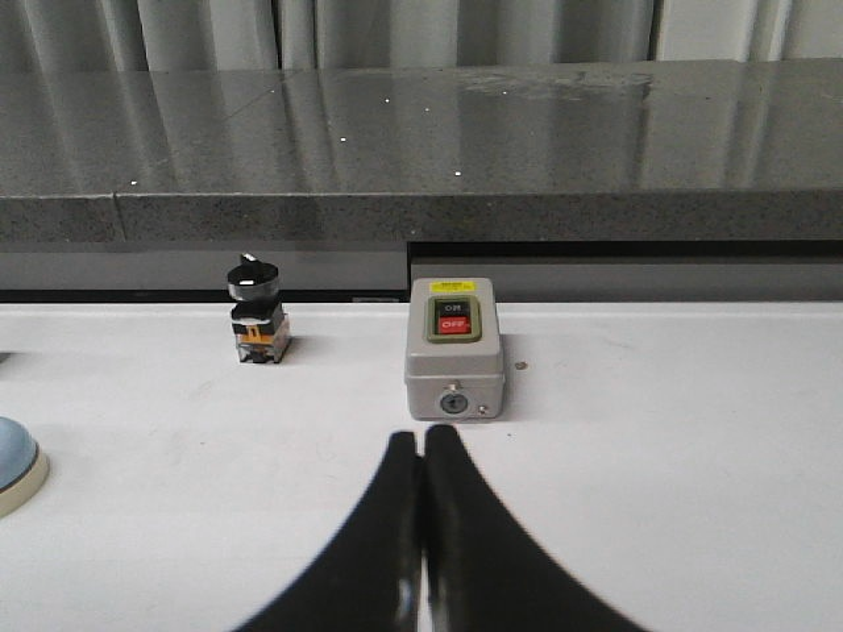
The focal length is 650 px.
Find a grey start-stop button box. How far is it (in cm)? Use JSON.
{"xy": [455, 345], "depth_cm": 38.1}
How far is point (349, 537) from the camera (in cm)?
7.8
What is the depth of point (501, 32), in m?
1.060
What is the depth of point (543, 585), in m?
0.068
